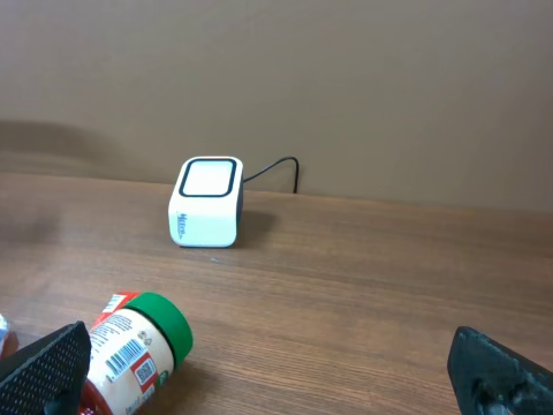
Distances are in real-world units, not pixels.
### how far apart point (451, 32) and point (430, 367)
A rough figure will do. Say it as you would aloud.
Forty-two centimetres.

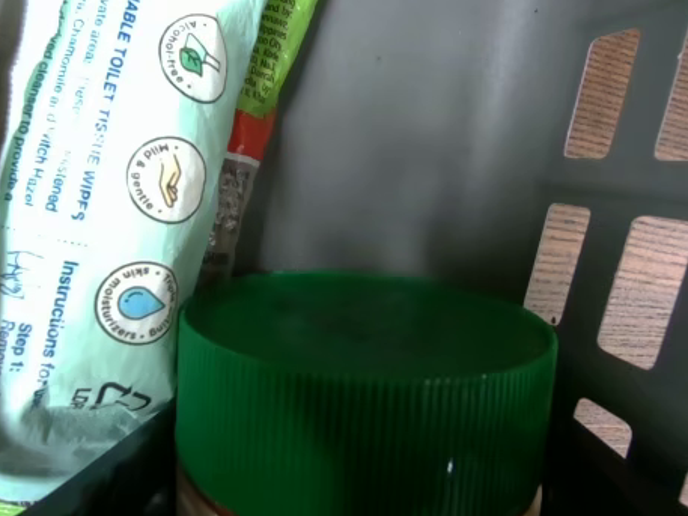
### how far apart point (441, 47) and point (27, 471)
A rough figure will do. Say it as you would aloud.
Twelve centimetres.

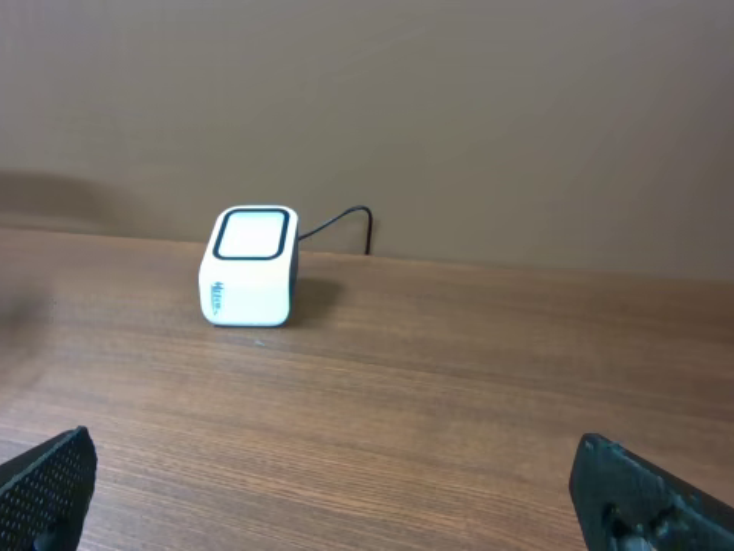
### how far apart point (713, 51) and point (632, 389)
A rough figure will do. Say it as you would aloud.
Thirty-four centimetres.

